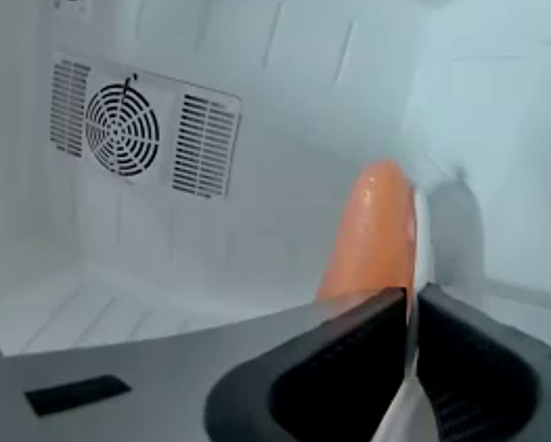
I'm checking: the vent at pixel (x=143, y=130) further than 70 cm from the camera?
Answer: No.
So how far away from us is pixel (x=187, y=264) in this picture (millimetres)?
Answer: 348 mm.
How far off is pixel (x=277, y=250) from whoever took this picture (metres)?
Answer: 0.317 m.
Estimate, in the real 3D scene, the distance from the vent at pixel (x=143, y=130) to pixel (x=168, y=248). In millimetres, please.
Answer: 116 mm.
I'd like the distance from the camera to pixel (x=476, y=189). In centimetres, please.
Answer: 11.8 cm.
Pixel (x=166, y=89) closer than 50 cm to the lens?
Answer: Yes.
